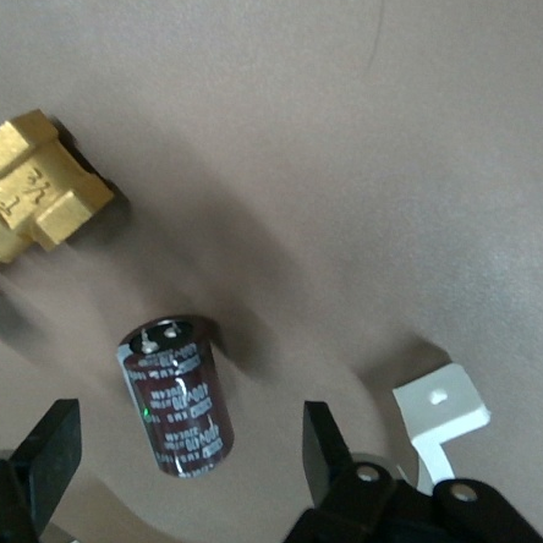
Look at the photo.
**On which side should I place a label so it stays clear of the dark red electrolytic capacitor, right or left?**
right

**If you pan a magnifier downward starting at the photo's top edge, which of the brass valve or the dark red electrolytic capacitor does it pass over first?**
the brass valve

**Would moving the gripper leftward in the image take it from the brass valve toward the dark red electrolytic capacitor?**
no

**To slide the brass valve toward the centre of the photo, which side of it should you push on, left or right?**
left

